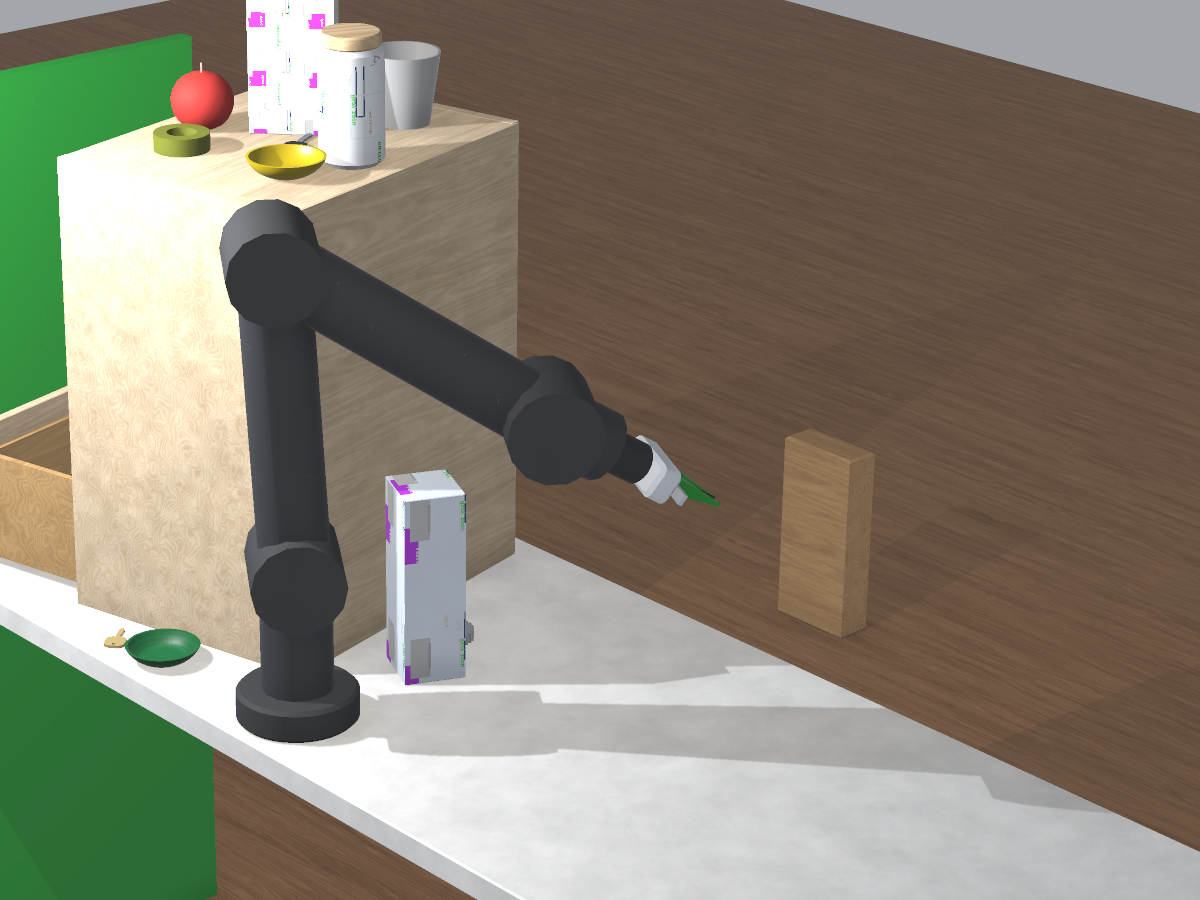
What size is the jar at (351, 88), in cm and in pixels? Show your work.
Actual span: about 14.9 cm
Endpoints: (351, 23), (351, 169)
Span in pixels = 169 - 23 = 146 px
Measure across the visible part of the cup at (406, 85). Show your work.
Actual span: about 5.4 cm
Endpoints: (385, 85), (435, 85)
Span in pixels = 435 - 385 = 50 px
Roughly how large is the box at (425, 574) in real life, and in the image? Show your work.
Actual span: about 22.2 cm
Endpoints: (425, 472), (426, 681)
Span in pixels = sqrt((426 - 425)^2 + (681 - 472)^2) = 209 px
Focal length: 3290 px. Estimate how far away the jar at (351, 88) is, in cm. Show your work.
Depth = focal length * actual span / span in pixels = 3290 * 14.9 / 146 = 335.8 cm
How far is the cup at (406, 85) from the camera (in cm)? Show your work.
Depth = focal length * actual span / span in pixels = 3290 * 5.4 / 50 = 355.3 cm
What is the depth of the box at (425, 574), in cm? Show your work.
Depth = focal length * actual span / span in pixels = 3290 * 22.2 / 209 = 349.5 cm
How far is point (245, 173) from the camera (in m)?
3.386
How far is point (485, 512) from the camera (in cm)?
369.2
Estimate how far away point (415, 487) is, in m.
3.401
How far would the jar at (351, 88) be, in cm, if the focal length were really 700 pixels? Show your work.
Depth = focal length * actual span / span in pixels = 700 * 14.9 / 146 = 71.4 cm
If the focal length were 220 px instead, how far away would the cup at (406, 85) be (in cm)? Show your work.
Depth = focal length * actual span / span in pixels = 220 * 5.4 / 50 = 23.8 cm
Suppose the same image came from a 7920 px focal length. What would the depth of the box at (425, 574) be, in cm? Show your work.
Depth = focal length * actual span / span in pixels = 7920 * 22.2 / 209 = 841.3 cm
